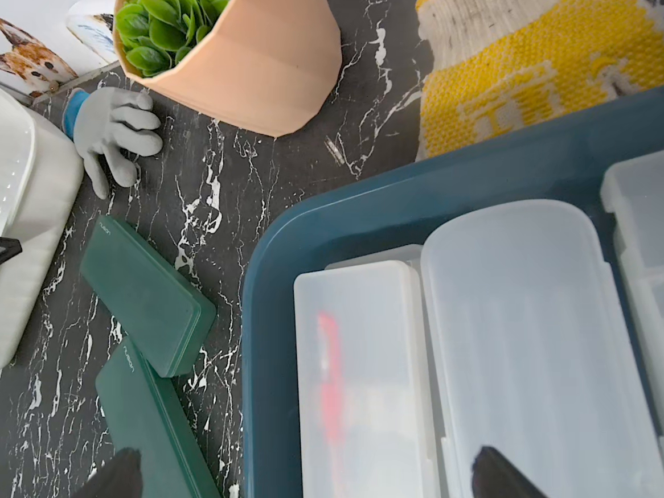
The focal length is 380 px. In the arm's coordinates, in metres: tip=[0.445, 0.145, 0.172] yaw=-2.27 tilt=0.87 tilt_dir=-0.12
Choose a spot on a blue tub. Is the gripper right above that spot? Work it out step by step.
Blue tub: pixel (549, 161)
Where the gripper would land: (428, 413)
Offset right in the image ≈ 0.060 m
Offset up in the image ≈ 0.098 m
Image right, in the arm's axes = (cos(yaw), sin(yaw)) = (cos(-2.27), sin(-2.27)) = (-0.644, -0.765)
Image up, in the arm's axes = (-sin(yaw), cos(yaw)) = (0.765, -0.644)
Move = offset right × image right + offset up × image up = 0.060 × (-0.644, -0.765) + 0.098 × (0.765, -0.644) = (0.036, -0.109) m
New position = tip + move = (0.445, 0.145) + (0.036, -0.109) = (0.481, 0.036) m
Length of the move = √(0.036² + (-0.109)²) = 0.115 m
Lined up (within 0.02 m)? 0.115 ≥ 0.02, so no
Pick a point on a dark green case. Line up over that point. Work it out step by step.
Dark green case: pixel (166, 315)
Where the gripper would land: (428, 413)
Offset right in the image ≈ -0.235 m
Offset up in the image ≈ 0.053 m
Image right, in the arm's axes = (cos(yaw), sin(yaw)) = (cos(-2.27), sin(-2.27)) = (-0.644, -0.765)
Image up, in the arm's axes = (-sin(yaw), cos(yaw)) = (0.765, -0.644)
Move = offset right × image right + offset up × image up = -0.235 × (-0.644, -0.765) + 0.053 × (0.765, -0.644) = (0.192, 0.146) m
New position = tip + move = (0.445, 0.145) + (0.192, 0.146) = (0.637, 0.291) m
Length of the move = √(0.192² + 0.146²) = 0.241 m
Lined up before moving (within 0.02 m)? 0.241 ≥ 0.02, so no
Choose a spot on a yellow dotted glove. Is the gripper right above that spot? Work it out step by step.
Yellow dotted glove: pixel (545, 42)
Where the gripper would land: (428, 413)
Offset right in the image ≈ 0.067 m
Offset up in the image ≈ 0.189 m
Image right, in the arm's axes = (cos(yaw), sin(yaw)) = (cos(-2.27), sin(-2.27)) = (-0.644, -0.765)
Image up, in the arm's axes = (-sin(yaw), cos(yaw)) = (0.765, -0.644)
Move = offset right × image right + offset up × image up = 0.067 × (-0.644, -0.765) + 0.189 × (0.765, -0.644) = (0.101, -0.173) m
New position = tip + move = (0.445, 0.145) + (0.101, -0.173) = (0.546, -0.028) m
Length of the move = √(0.101² + (-0.173)²) = 0.200 m
Lined up (within 0.02 m)? 0.200 ≥ 0.02, so no
